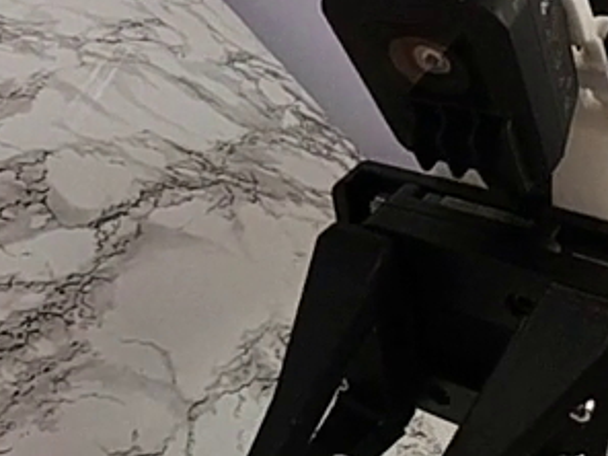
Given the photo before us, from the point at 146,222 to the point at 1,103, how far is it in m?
0.105

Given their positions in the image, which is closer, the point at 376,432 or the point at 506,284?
the point at 506,284

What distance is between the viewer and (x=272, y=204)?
0.482 metres

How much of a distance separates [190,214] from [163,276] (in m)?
0.066

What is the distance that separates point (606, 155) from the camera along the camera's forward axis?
0.163 meters

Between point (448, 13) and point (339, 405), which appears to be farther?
point (339, 405)

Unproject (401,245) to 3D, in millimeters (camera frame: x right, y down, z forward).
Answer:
(23, 4, 165)

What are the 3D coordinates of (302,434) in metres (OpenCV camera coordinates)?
(-0.001, 0.045, 0.147)

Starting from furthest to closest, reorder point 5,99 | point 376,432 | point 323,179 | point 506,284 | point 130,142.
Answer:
point 323,179 > point 130,142 > point 5,99 > point 376,432 > point 506,284

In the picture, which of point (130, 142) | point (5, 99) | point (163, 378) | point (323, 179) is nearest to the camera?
point (163, 378)

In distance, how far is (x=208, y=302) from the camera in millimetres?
355

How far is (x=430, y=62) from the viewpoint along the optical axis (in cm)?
11.9

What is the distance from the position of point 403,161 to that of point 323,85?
134 mm

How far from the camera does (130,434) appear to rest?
0.258 meters

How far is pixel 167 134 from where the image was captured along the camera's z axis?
45.4cm

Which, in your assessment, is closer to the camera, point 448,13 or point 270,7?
point 448,13

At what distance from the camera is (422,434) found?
396mm

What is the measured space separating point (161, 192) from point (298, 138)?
23.2 centimetres

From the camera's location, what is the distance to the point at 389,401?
7.03 inches

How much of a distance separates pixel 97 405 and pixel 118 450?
0.020 metres

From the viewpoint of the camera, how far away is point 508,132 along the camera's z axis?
0.124m

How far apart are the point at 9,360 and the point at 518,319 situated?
0.614ft

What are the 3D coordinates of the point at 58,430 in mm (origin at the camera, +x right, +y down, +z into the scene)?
(-91, 72, 236)
